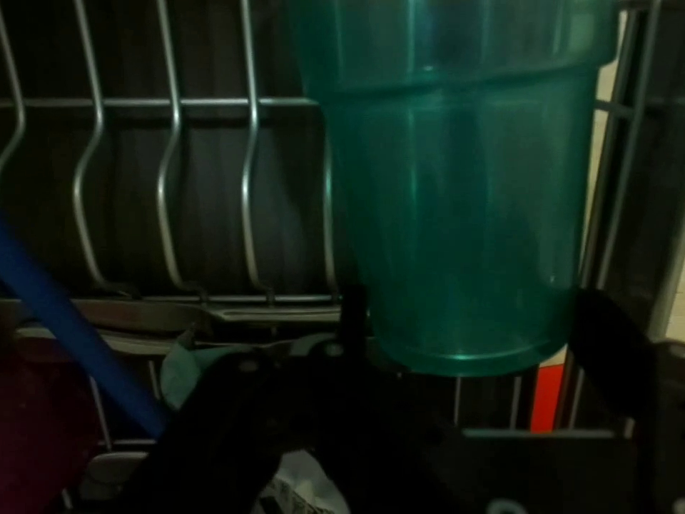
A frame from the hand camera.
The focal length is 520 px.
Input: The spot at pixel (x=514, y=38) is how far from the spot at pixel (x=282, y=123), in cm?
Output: Around 14.0 cm.
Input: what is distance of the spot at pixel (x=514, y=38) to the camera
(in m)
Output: Around 0.112 m.
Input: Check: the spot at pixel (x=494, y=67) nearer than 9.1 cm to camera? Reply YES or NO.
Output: NO.
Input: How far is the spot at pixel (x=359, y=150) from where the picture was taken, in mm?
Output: Around 135 mm.
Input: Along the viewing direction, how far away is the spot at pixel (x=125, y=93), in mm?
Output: Around 234 mm.
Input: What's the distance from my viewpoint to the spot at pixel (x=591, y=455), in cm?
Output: Around 8.8 cm.
